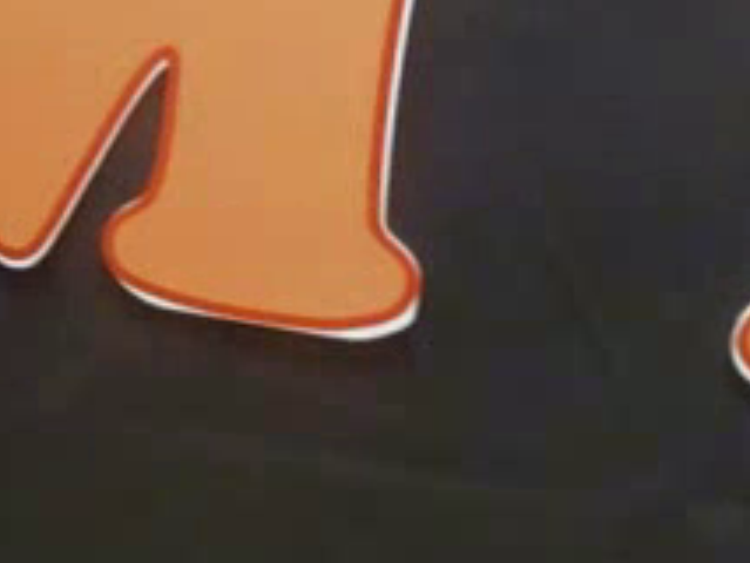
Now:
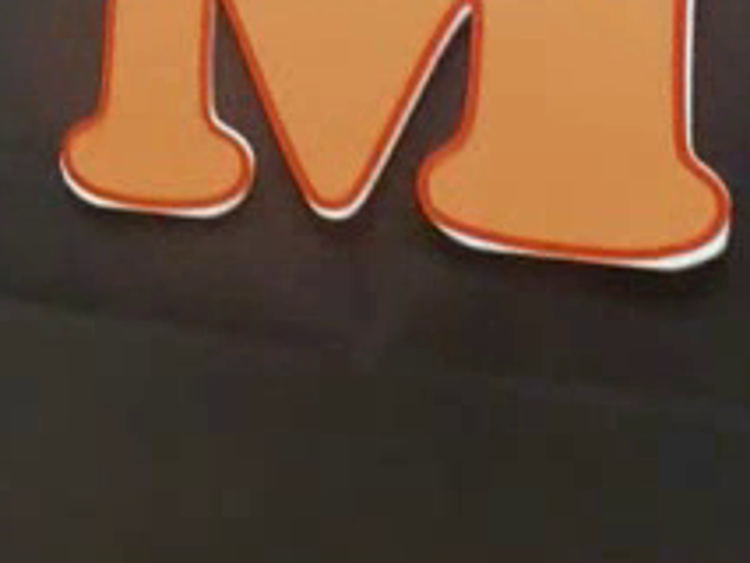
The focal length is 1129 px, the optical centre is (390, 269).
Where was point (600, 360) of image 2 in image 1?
[278, 420]
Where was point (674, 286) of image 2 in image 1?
[359, 354]
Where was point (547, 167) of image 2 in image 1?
[234, 230]
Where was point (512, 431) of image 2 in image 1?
[189, 482]
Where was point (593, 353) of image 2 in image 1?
[271, 412]
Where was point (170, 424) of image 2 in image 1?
out of view
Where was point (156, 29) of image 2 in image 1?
out of view
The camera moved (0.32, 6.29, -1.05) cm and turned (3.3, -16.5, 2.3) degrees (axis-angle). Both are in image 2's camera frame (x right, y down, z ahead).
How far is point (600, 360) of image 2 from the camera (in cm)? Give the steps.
In image 1: (278, 420)
Lens distortion: too large to triangulate
Depth by eye ~ 54.3 cm
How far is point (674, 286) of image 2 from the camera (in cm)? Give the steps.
In image 1: (359, 354)
Lens distortion: too large to triangulate
Depth by eye ~ 52.3 cm
